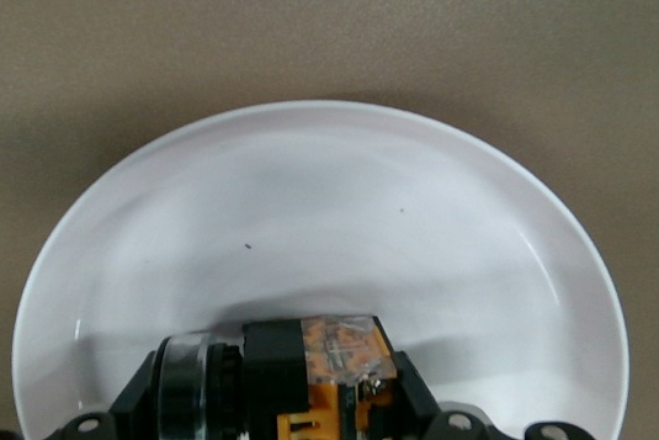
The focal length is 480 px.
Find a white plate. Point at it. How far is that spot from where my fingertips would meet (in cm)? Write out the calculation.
Where the fingertips would meet: at (279, 367), depth ≈ 16.4 cm
White plate: at (292, 207), depth ≈ 14.5 cm
Forward = object depth − fingertip depth = 14.5 − 16.4 = -1.9 cm
Right of the fingertips ≈ 0.5 cm
Down from the fingertips ≈ -5.6 cm
Total distance = √(forward² + right² + down²) = √((-1.9)² + 0.5² + (-5.6)²) = 5.9 cm
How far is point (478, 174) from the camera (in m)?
0.13
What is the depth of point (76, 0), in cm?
13.3
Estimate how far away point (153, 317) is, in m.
0.16
